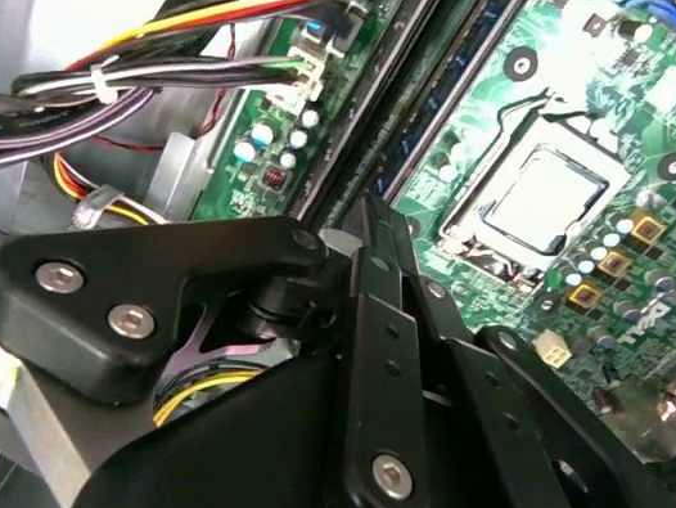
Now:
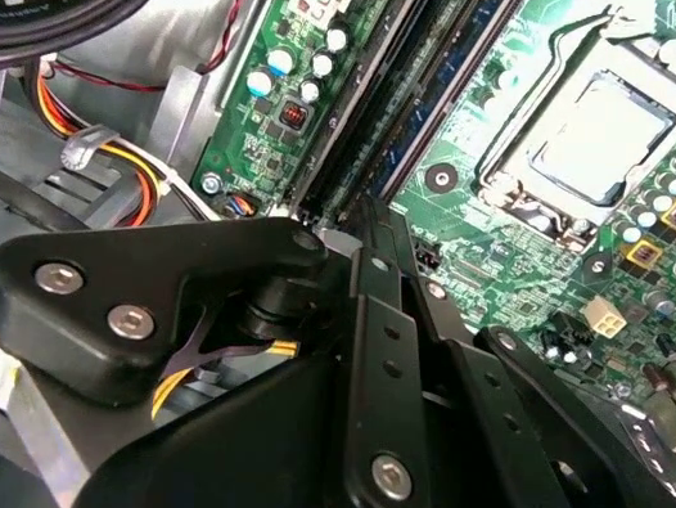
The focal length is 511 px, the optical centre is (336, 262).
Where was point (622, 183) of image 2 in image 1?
[563, 236]
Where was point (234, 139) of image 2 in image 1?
[223, 195]
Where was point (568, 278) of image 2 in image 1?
[521, 314]
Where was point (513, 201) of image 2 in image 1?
[469, 249]
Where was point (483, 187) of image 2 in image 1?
[442, 237]
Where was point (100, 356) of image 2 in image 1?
on the gripper
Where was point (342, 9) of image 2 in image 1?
[314, 97]
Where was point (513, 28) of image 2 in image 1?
[464, 106]
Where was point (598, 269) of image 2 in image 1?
[547, 307]
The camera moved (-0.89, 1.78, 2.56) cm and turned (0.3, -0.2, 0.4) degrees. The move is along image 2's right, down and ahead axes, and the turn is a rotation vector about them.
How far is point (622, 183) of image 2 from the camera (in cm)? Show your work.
Same point in image 1: (563, 236)
Lens distortion: small
Corrected for the turn = (563, 236) rotated by (-0.3, 0.2, -0.4) degrees = (565, 237)
Disparity in x = 565 − 622 = -57 px
Pixels from centre = 565 − 336 = 229 px
Depth = (focal length × move right − pixels from centre × move ahead) ÷ disparity = (511 × (-0.89) − 229 × 2.56) ÷ (-57) = (-454.79 − 586.24) ÷ (-57) = -1041.03 ÷ (-57) = 18.3 cm
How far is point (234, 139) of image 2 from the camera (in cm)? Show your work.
Same point in image 1: (223, 195)
Lens distortion: small
Corrected for the turn = (223, 195) rotated by (-0.3, 0.2, -0.4) degrees = (224, 199)
Disparity in y = 199 − 139 = 60 px
Pixels from centre = 199 − 262 = -63 px
Depth = (focal length × move down − pixels from centre × move ahead) ÷ disparity = (511 × 1.78 − (-63) × 2.56) ÷ 60 = (909.58 − (-161.28)) ÷ 60 = 1070.86 ÷ 60 = 17.8 cm
